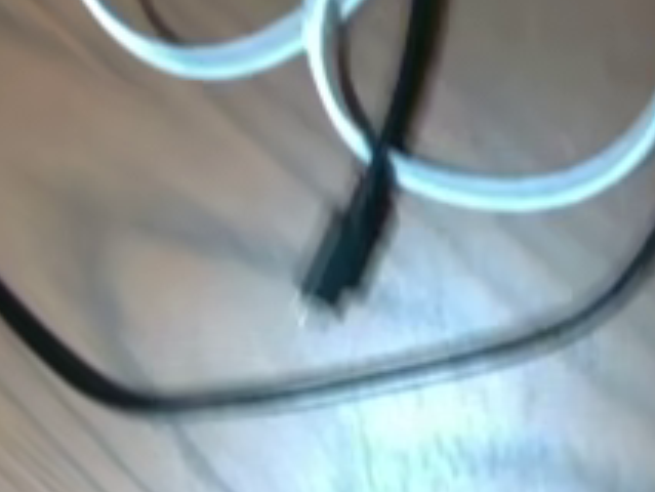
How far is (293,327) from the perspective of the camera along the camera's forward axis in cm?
22.6

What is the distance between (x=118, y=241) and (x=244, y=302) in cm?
3.7

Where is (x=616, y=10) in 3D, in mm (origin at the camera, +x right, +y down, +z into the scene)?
(55, -44, 189)

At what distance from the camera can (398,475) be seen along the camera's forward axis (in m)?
0.22

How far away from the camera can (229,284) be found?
0.23 meters

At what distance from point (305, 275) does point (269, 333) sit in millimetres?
17

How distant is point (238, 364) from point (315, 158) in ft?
0.17

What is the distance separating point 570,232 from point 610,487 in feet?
0.17

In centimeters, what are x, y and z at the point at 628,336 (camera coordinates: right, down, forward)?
(5.9, 1.8, 19.4)

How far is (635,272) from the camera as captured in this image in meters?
0.19

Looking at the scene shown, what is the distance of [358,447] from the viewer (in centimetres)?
22.2

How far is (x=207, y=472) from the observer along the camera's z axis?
240mm

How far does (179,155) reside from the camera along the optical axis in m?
0.23

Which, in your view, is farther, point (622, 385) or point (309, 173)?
point (309, 173)

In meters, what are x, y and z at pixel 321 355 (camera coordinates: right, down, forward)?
(-0.001, 0.025, 0.223)

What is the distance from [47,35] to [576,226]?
137 millimetres

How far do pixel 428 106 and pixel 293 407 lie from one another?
0.07m

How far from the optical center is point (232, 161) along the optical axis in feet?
0.75

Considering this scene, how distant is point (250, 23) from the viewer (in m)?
0.22
